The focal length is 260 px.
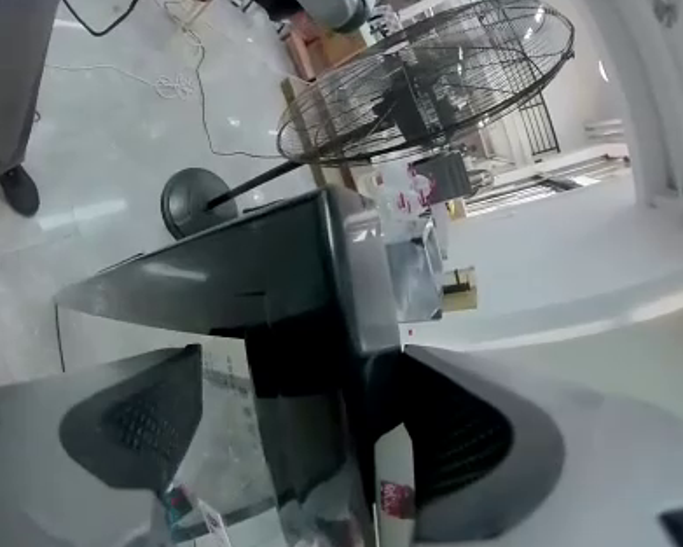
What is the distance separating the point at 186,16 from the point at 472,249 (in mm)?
2996

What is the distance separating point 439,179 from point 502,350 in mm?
1907

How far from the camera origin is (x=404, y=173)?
85.91 inches

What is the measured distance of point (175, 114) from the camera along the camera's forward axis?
39.71 inches

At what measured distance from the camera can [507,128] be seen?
595.6 cm

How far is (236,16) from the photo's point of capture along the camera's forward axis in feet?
4.628

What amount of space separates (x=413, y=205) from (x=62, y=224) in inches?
90.84

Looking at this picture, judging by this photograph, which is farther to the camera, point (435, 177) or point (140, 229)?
point (435, 177)

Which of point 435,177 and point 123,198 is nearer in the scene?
point 123,198

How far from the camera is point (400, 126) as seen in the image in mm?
660

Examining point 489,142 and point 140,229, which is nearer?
point 140,229

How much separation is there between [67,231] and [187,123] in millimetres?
811

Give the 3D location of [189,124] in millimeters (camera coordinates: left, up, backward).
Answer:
(780, 751, -1082)

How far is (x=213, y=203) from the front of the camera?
1.094 meters

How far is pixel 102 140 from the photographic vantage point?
0.709 meters

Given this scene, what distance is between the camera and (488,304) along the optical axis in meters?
1.577

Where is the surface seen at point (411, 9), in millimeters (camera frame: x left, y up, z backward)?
(-1749, 5510, -3963)
